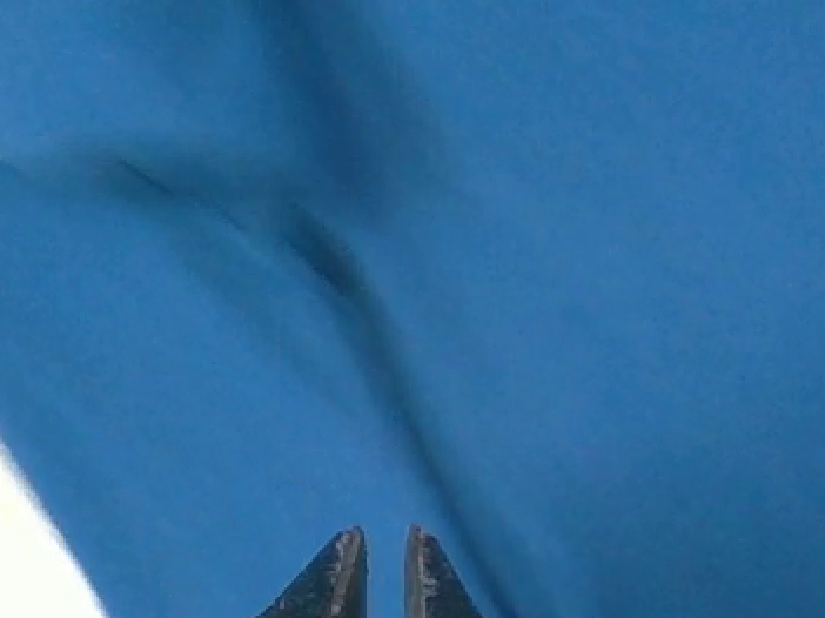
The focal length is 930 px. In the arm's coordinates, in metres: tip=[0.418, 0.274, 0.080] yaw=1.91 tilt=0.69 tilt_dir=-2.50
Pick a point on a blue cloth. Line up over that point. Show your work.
Blue cloth: at (586, 236)
Where the gripper would land: (455, 472)
Gap right in the image ≈ 0.026 m
Gap up in the image ≈ 0.050 m
Image right, in the arm's axes = (cos(yaw), sin(yaw)) = (cos(1.91), sin(1.91)) = (-0.333, 0.943)
Image up, in the arm's axes = (-sin(yaw), cos(yaw)) = (-0.943, -0.333)
Move = gap right × image right + gap up × image up = 0.026 × (-0.333, 0.943) + 0.050 × (-0.943, -0.333) = (-0.056, 0.008) m
New position = tip + move = (0.418, 0.274) + (-0.056, 0.008) = (0.362, 0.282) m
Distance to move = √((-0.056)² + 0.008²) = 0.057 m
Lined up before moving (within 0.02 m)? 0.057 ≥ 0.02, so no
